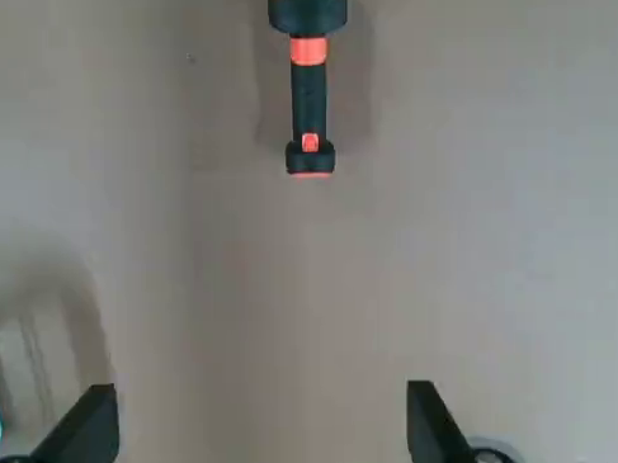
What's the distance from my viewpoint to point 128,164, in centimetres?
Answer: Looks like 52.2 cm.
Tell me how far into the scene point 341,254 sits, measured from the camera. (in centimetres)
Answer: Depth: 55.9 cm.
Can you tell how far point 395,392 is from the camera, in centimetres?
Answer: Roughly 62.0 cm.
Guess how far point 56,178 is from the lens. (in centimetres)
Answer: About 52.7 cm from the camera.
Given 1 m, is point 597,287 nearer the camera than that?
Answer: Yes.
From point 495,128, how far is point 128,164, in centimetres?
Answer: That's roughly 39.1 cm.
